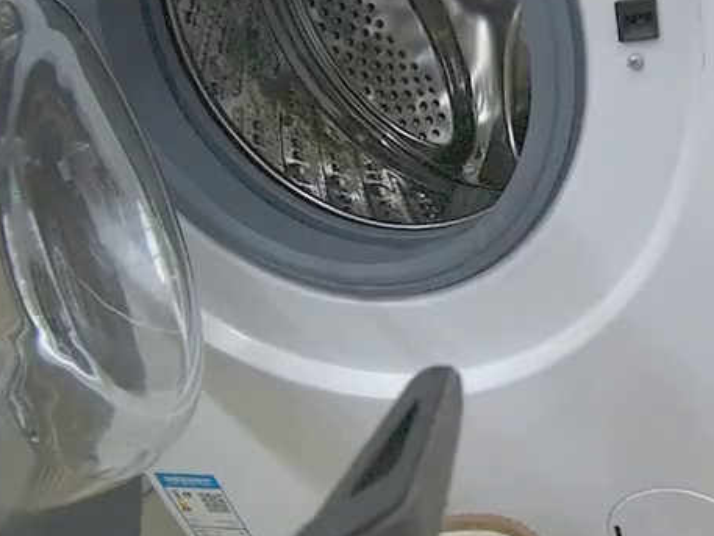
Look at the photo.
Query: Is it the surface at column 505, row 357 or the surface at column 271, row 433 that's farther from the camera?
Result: The surface at column 271, row 433
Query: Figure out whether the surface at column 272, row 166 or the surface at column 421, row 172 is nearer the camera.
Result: The surface at column 272, row 166
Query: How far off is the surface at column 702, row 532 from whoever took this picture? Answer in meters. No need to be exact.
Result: 0.54 m
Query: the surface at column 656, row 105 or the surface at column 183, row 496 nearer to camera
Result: The surface at column 656, row 105
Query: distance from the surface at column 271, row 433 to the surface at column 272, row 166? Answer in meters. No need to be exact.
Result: 0.22 m
